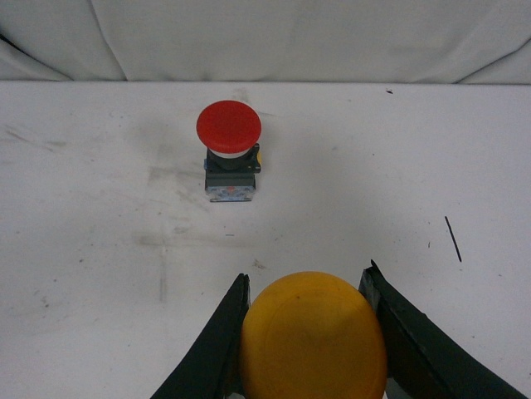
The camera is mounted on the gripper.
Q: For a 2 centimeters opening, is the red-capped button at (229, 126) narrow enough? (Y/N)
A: N
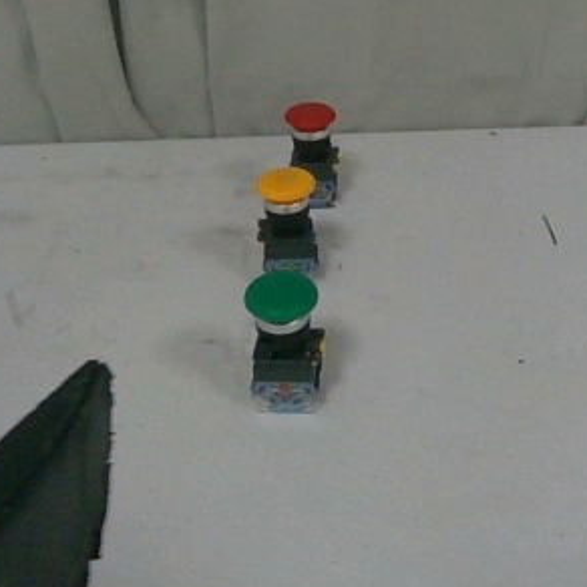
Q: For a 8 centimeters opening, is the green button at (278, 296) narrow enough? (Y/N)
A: Y
